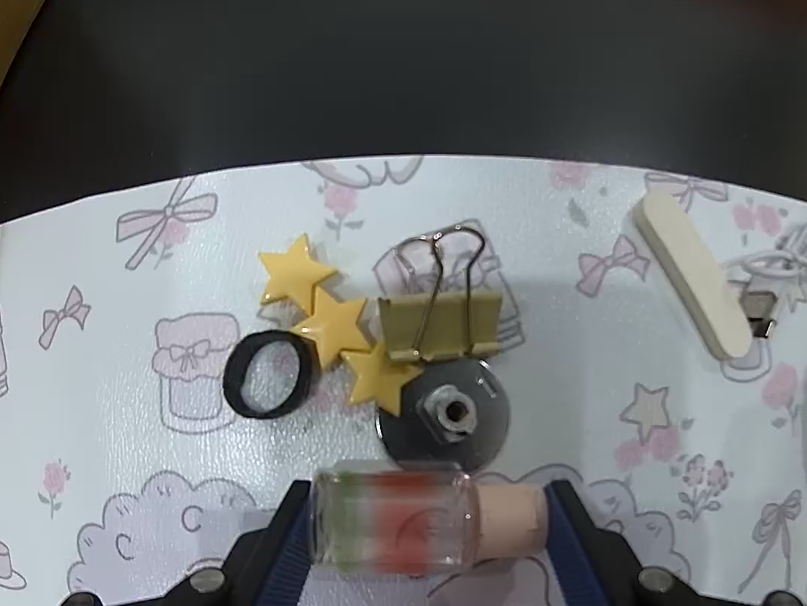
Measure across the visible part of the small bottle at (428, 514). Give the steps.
True size ≈ 2.6 cm
Opposite edges: (426, 573), (430, 467)
Size in pixels = √((430 − 426)² + (573 − 467)²) = 106 px
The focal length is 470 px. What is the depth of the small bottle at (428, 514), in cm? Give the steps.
Depth = focal length × true size / size in pixels = 470 × 2.6 / 106 = 11.5 cm
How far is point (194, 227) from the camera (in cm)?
13.5
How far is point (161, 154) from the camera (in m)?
0.136
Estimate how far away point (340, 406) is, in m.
0.133
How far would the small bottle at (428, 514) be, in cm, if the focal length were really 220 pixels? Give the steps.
Depth = focal length × true size / size in pixels = 220 × 2.6 / 106 = 5.4 cm
